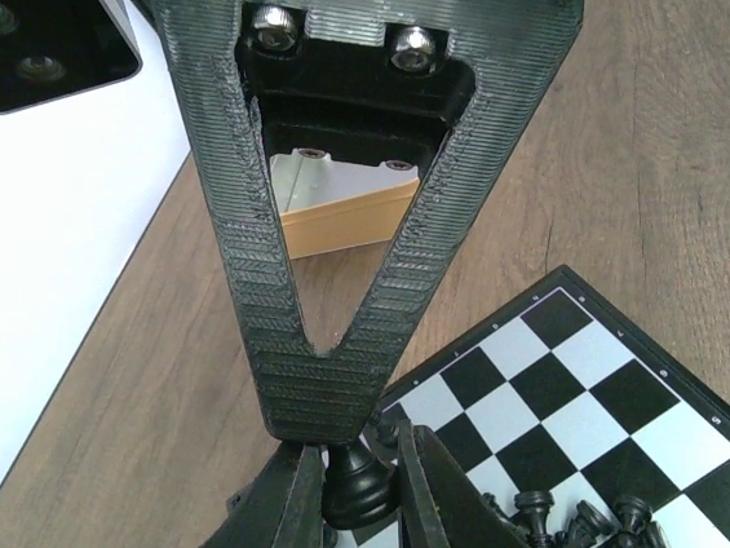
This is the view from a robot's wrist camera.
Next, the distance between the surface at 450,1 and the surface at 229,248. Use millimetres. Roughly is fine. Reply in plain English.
The estimated distance from the surface at 229,248 to the surface at 450,1 is 49 millimeters.
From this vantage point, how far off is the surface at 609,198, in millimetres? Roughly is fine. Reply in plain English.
The camera's distance to the surface at 609,198 comes out to 368 millimeters.
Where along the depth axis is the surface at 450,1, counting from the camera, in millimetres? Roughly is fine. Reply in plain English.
From the lens, the surface at 450,1 is about 72 millimeters away.
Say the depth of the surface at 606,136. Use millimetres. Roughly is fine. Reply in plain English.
The distance from the camera to the surface at 606,136 is 402 millimeters.
